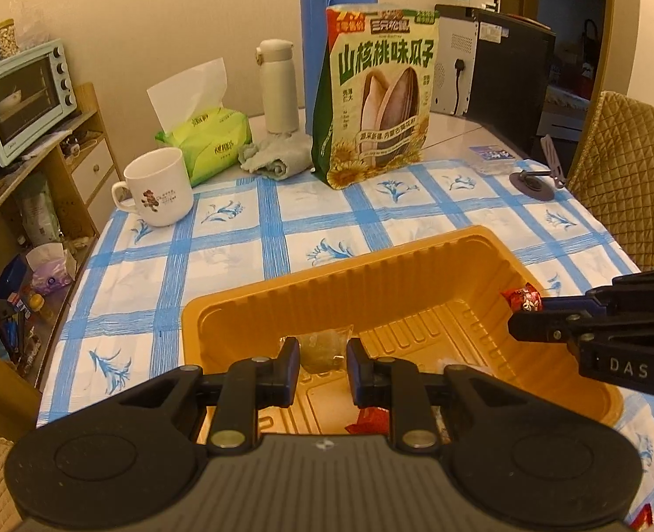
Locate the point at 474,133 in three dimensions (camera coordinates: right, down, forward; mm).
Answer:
(320, -286, 617)

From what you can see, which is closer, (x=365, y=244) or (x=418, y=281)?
(x=418, y=281)

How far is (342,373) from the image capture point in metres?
0.255

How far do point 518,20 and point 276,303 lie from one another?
3.254ft

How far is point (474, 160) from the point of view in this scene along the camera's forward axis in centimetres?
48.7

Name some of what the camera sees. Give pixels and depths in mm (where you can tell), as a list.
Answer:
- clear snack packet [321,354]
- orange tray [420,268]: 271 mm

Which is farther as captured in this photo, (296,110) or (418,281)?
(296,110)

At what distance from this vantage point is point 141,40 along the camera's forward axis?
2.507 feet

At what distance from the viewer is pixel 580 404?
17.8 cm

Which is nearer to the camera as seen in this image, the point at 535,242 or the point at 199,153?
the point at 535,242

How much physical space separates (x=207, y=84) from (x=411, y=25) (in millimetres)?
313

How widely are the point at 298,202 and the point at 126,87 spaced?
38.20 inches

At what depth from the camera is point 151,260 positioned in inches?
14.00

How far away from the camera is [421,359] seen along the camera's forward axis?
26.2cm

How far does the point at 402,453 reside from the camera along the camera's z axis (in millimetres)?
57

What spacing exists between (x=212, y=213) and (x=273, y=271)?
0.485 feet

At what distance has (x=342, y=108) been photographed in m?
0.358

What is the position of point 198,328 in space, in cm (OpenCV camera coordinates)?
(-9.0, 4.3, 21.4)
